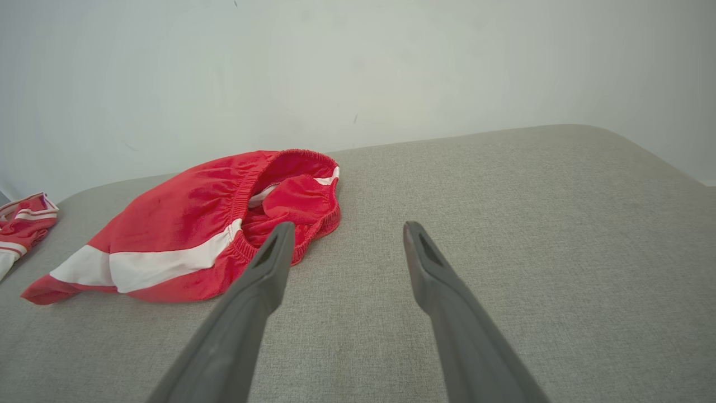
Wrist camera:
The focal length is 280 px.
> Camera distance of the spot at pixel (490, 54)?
About 20.0 in.
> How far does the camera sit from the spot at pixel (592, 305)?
About 7.7 in.
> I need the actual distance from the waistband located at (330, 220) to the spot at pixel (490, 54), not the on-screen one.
About 18.2 in.
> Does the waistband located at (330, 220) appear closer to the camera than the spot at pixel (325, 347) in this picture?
No.
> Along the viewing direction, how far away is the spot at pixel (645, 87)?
About 20.6 in.
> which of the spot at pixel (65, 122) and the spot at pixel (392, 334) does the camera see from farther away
The spot at pixel (65, 122).
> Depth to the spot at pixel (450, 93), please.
About 21.7 in.
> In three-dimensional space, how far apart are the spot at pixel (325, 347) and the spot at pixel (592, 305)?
About 7.9 in.
